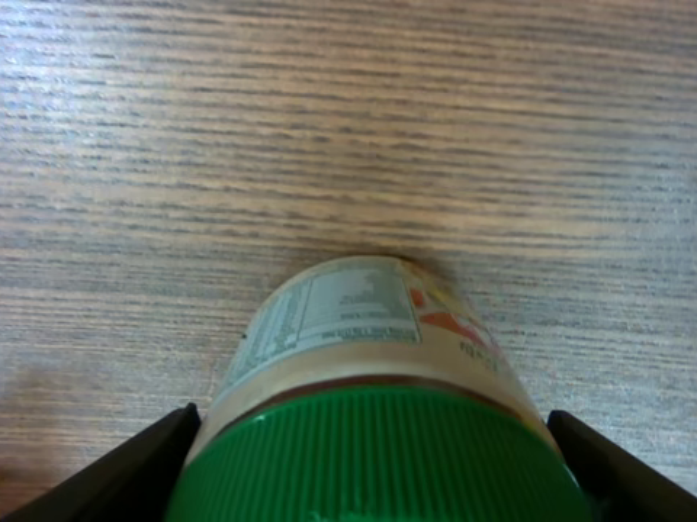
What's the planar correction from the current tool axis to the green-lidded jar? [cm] Right 0.1 centimetres, then up 2.5 centimetres
